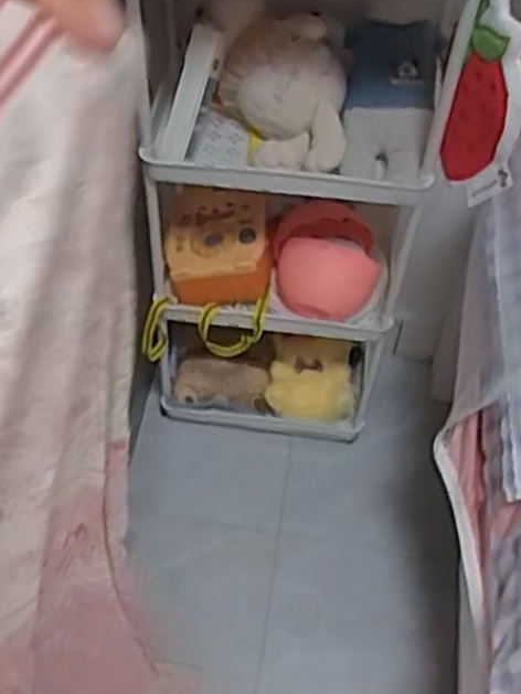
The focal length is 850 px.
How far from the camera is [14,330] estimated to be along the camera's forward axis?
1.389ft

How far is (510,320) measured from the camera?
94.6cm

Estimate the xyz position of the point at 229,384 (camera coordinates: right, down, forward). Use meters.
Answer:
(-0.057, 0.066, 1.458)

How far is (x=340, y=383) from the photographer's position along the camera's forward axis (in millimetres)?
1507

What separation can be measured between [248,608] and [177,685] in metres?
0.190

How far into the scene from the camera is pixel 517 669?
80.0 cm

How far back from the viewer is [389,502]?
4.778ft

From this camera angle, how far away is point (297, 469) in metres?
1.516

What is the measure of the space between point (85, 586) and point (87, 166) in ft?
1.845

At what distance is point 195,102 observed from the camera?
0.977 metres

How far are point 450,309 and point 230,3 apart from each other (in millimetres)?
822

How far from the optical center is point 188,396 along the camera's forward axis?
147.4cm

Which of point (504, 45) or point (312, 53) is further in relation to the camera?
point (312, 53)

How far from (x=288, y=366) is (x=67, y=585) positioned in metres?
0.707

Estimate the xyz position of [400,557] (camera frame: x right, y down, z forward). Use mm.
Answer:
(224, 345, 1393)

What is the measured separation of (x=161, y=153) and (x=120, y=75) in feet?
1.955

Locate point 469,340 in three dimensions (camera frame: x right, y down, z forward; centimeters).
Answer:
(25.3, -0.6, 106.1)

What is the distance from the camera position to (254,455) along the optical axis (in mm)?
1512

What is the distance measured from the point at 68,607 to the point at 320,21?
70.3cm
